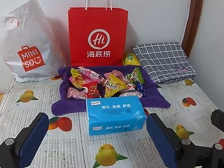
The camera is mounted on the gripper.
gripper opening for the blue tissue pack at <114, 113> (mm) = 98
